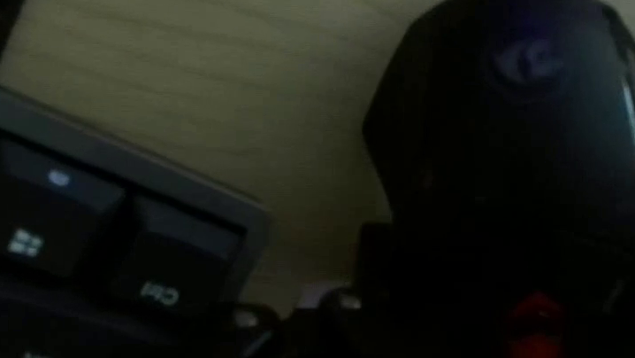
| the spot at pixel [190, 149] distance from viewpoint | 155 mm |
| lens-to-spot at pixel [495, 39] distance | 127 mm |
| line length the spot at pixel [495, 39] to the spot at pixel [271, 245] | 75 mm |
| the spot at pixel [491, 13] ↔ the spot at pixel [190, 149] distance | 74 mm |
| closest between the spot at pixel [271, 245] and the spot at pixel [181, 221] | The spot at pixel [181, 221] |
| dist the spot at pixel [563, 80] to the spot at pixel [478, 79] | 17 mm |
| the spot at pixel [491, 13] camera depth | 129 mm |
